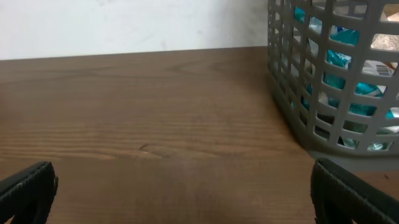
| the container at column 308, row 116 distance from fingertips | 9 in |
